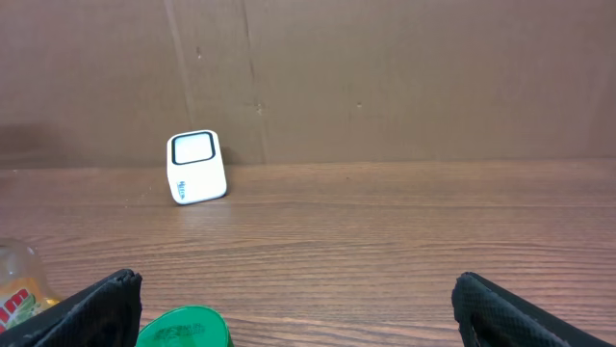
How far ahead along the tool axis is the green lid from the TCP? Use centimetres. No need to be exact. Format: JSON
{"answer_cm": 7}
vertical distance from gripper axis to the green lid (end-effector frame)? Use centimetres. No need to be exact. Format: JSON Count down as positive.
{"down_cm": 11}
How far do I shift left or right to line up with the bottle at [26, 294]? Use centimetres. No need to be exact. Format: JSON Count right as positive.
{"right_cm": -20}
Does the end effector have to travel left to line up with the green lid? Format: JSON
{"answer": true}
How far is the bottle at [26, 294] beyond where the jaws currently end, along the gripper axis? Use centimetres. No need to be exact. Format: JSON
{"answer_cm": 10}
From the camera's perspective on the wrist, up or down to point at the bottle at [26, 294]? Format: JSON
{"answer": "down"}
